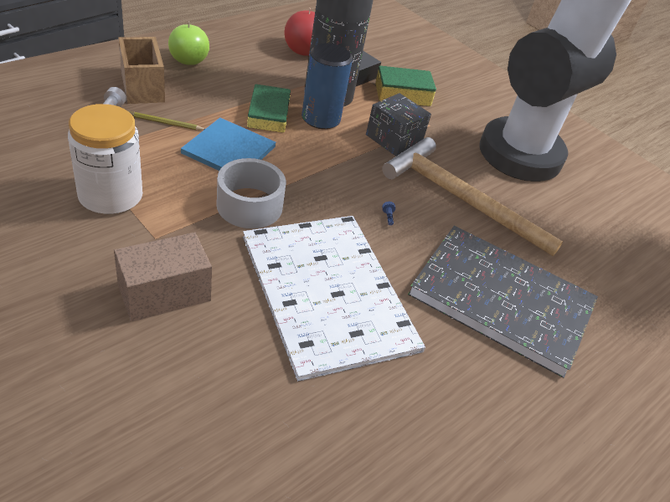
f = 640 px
the tile at x=226, y=145 / the box at x=397, y=123 distance	265 millimeters
the bin at x=141, y=77 to the point at x=339, y=86 dist	307 millimeters
the tile at x=226, y=145 depth	971 millimeters
Distance (the point at x=272, y=356, the point at x=213, y=230)	214 millimeters
the box at x=397, y=123 range from camera	1001 millimeters
